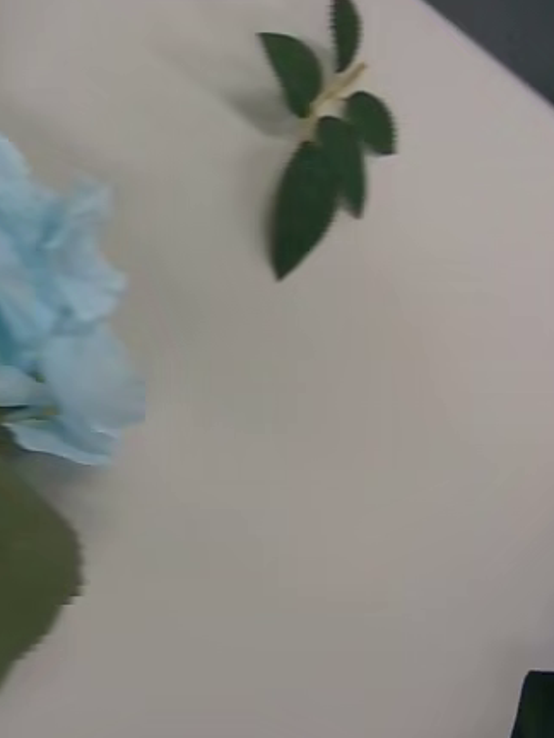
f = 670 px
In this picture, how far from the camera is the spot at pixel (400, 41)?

Estimated at 42.9 centimeters.

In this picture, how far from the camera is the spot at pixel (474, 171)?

Estimated at 45.5 centimeters.

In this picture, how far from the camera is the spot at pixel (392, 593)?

Estimated at 39.7 centimeters.

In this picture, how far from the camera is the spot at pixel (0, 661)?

Estimated at 23.3 centimeters.

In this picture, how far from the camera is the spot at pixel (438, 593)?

Estimated at 41.5 centimeters.

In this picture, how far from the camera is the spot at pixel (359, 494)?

Estimated at 38.9 centimeters.

